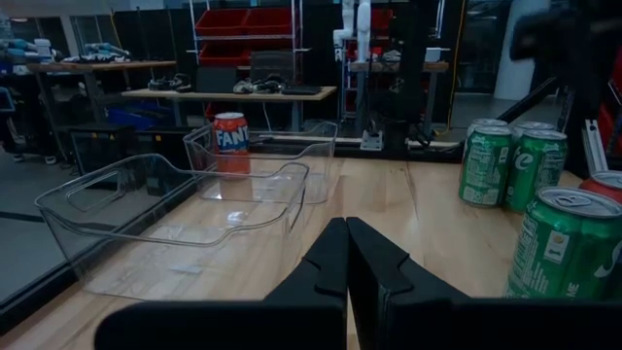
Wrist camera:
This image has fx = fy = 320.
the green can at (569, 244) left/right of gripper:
right
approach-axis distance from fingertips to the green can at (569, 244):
0.112m
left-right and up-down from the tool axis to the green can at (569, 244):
0.187m right, then 0.074m down
